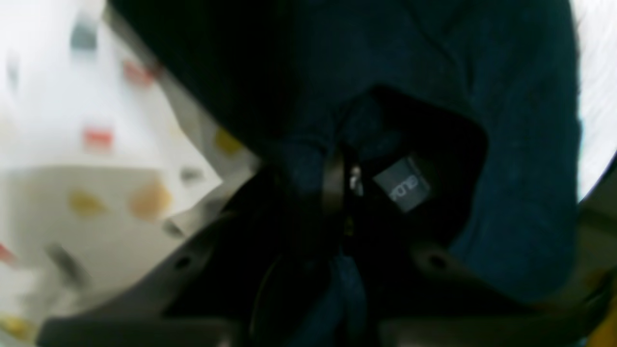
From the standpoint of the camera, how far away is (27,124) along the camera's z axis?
0.228ft

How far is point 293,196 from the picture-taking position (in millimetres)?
89

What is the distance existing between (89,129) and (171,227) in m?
0.041

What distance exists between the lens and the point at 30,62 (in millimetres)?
67

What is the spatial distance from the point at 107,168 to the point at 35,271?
40 millimetres

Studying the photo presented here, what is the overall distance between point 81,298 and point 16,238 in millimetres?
28

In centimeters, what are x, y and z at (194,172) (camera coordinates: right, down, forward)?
(-4.3, -0.2, 9.5)

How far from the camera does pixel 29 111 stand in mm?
69

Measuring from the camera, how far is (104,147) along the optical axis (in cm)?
8.2

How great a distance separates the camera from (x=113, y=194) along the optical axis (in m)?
0.086

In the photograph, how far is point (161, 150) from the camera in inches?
3.50

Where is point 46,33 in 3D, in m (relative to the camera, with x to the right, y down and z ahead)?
(-0.071, -0.038, 0.068)

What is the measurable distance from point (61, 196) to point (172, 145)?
0.036 m

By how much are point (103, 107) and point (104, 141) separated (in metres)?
0.010

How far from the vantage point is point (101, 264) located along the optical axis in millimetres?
90

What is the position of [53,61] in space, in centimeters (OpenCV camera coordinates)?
(-7.1, -3.2, 7.0)

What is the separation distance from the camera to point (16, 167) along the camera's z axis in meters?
0.073

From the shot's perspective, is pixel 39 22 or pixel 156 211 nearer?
pixel 39 22

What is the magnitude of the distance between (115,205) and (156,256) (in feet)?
0.077
